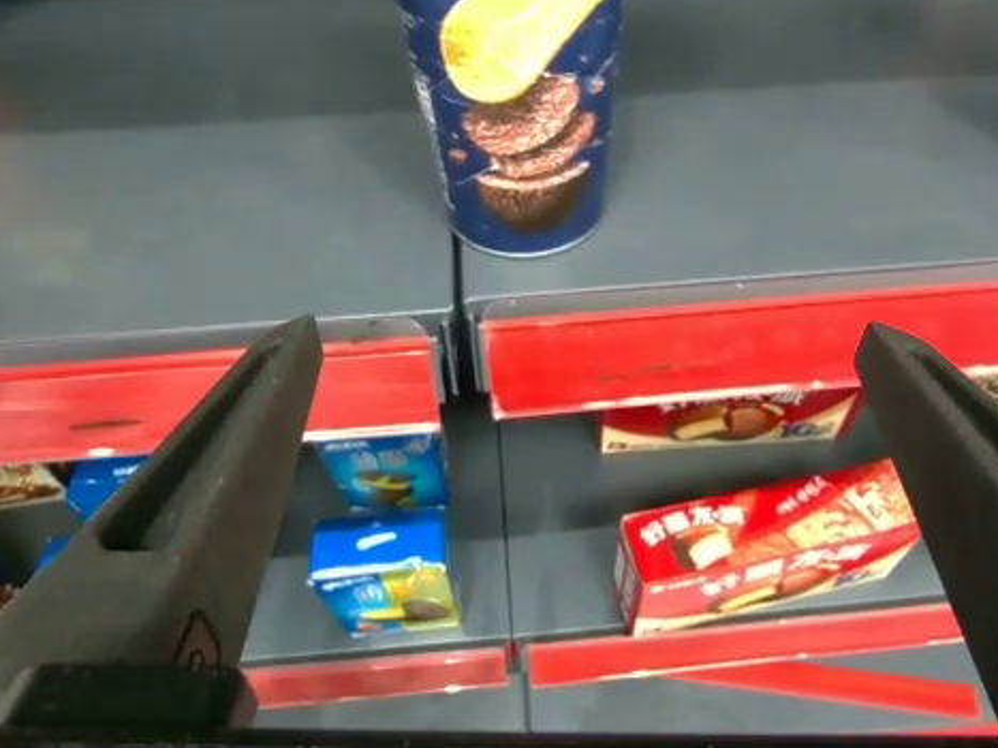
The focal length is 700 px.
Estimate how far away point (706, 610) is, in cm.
53.8
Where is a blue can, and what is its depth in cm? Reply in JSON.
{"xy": [513, 107], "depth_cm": 22.7}
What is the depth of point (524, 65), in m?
0.217
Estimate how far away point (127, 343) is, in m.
0.253
